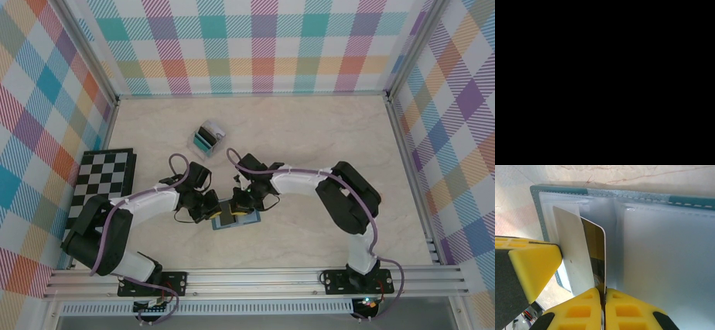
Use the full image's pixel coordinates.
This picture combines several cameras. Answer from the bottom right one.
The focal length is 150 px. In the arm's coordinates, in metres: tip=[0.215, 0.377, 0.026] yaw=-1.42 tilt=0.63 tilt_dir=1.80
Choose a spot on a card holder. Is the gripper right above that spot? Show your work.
Card holder: pixel (662, 255)
Going straight down, the gripper lands at: (614, 283)
Offset right in the image ≈ 0.026 m
Offset up in the image ≈ 0.034 m
Image right, in the arm's axes = (cos(yaw), sin(yaw)) = (cos(-1.42), sin(-1.42)) = (0.150, -0.989)
Image up, in the arm's axes = (-sin(yaw), cos(yaw)) = (0.989, 0.150)
Move = offset right · image right + offset up · image up = 0.026 · (0.150, -0.989) + 0.034 · (0.989, 0.150) = (0.038, -0.021) m
New position = tip + move = (0.215, 0.377) + (0.038, -0.021) = (0.253, 0.356) m
Distance to move = √(0.038² + (-0.021)²) = 0.043 m
Lined up (within 0.02 m)? 0.043 ≥ 0.02, so no
